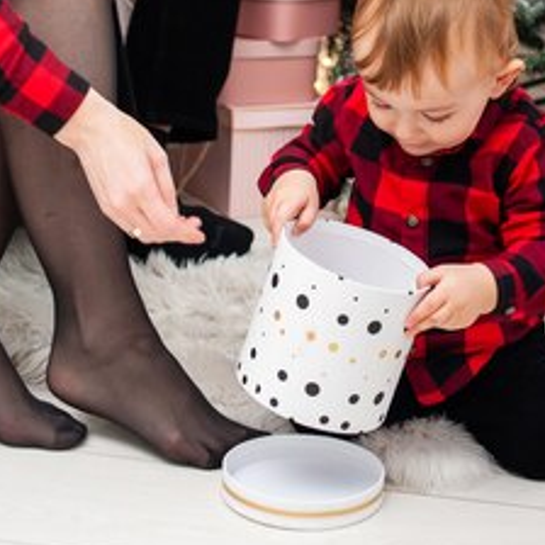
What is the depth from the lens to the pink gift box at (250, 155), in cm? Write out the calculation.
Opposite edges: (303, 103), (242, 222)
Actual span across the line of sight ≈ 20.1 cm
Span in pixels = √((303 − 242)² + (222 − 103)²) = 134 px
Focal length ≈ 1530 px
Depth = focal length × actual span ÷ span in pixels = 1530 × 20.1 ÷ 134 = 229.5 cm
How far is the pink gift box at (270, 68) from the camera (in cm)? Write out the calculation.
Opposite edges: (228, 74), (316, 74)
Actual span across the line of sight ≈ 13.2 cm
Span in pixels = 316 − 228 = 88 px
Depth = focal length × actual span ÷ span in pixels = 1530 × 13.2 ÷ 88 = 229.5 cm
